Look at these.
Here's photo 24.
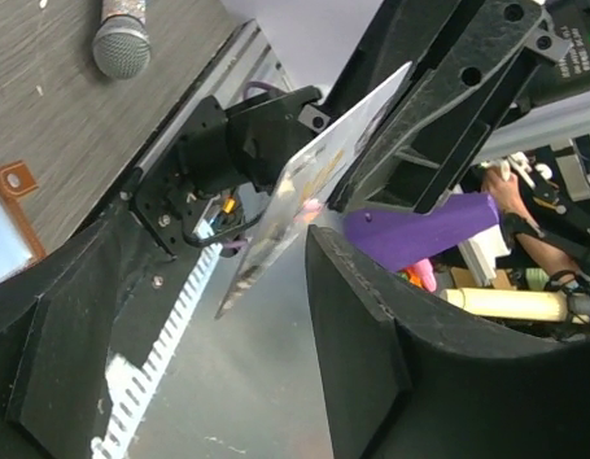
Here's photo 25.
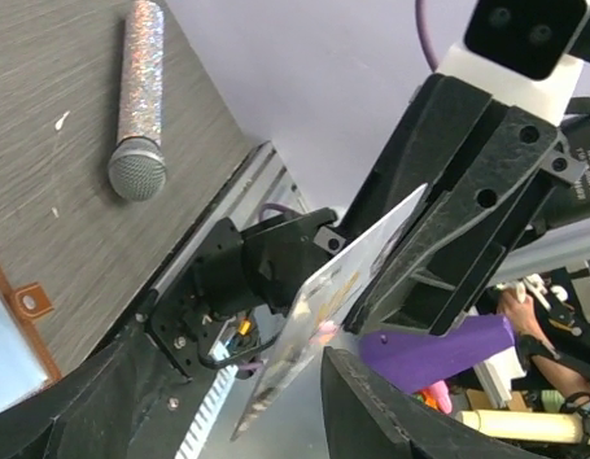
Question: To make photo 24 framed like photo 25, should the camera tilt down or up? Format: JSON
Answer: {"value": "up"}

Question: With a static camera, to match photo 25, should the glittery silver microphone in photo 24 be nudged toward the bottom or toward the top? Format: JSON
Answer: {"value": "toward the bottom"}

